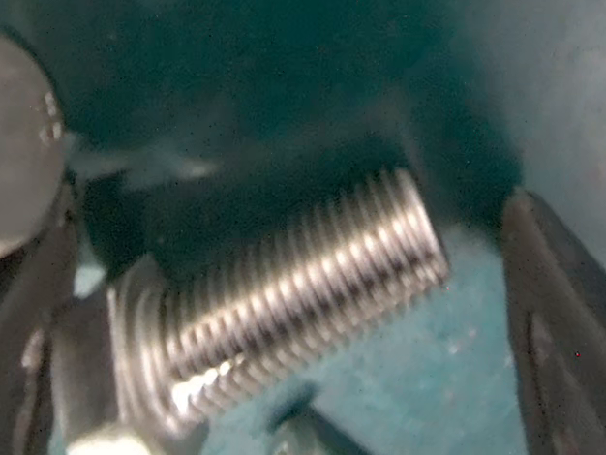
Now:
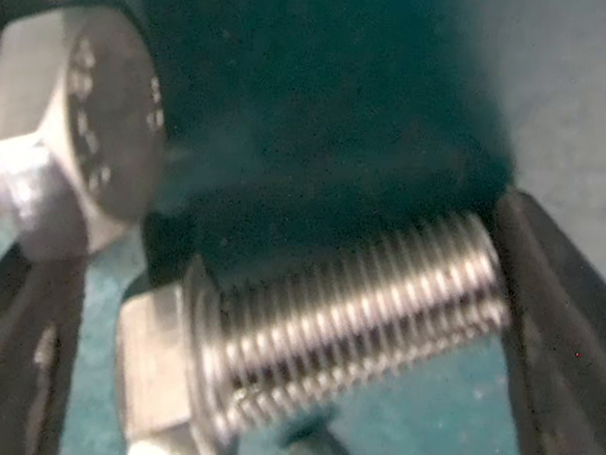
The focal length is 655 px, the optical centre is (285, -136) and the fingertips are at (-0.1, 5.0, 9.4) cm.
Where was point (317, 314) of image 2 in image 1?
[251, 296]
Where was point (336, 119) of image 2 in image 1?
[245, 100]
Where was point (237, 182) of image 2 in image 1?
[168, 179]
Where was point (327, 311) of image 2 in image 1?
[262, 291]
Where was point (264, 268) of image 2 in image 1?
[207, 258]
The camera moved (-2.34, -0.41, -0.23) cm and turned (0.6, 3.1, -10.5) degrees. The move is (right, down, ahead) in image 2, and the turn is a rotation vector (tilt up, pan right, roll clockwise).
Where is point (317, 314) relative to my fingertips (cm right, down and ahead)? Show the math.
Match in image 1: (251, 296)
Lens distortion: small
Corrected for the turn = (251, 296) rotated by (-0.6, -3.1, 10.5) degrees = (135, 292)
Shift in x = 135 - 317 = -182 px
Pixels from centre = 135 - 285 = -150 px
Depth = (focal length · move right - pixels from centre · move ahead) / shift = (655 · (-2.34) - (-150) · (-0.23)) / (-182) = (-1532.7 - 34.5) / (-182) = -1567.2 / (-182) = 8.6 cm
Right of the camera ≈ 0.4 cm
Down from the camera ≈ 5.5 cm
Offset = (right, down, depth) - fingertips = (0.4, 5.5, 8.6) - (-0.1, 5.0, 9.4) = (0.5, 0.5, -0.8) cm
Would the fingertips close on that exact spot? yes
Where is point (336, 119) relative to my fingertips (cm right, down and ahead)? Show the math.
Match in image 1: (245, 100)
Lens distortion: small
Corrected for the turn = (245, 100) rotated by (-0.6, -3.1, 10.5) degrees = (166, 95)
Shift in x = 166 - 336 = -170 px
Pixels from centre = 166 - 285 = -119 px
Depth = (focal length · move right - pixels from centre · move ahead) / shift = (655 · (-2.34) - (-119) · (-0.23)) / (-170) = (-1532.7 - 27.37) / (-170) = -1560.07 / (-170) = 9.2 cm
Right of the camera ≈ 0.7 cm
Down from the camera ≈ 3.4 cm
Offset = (right, down, depth) - fingertips = (0.7, 3.4, 9.2) - (-0.1, 5.0, 9.4) = (0.8, -1.6, -0.2) cm
Would the fingertips close on that exact spot? maybe
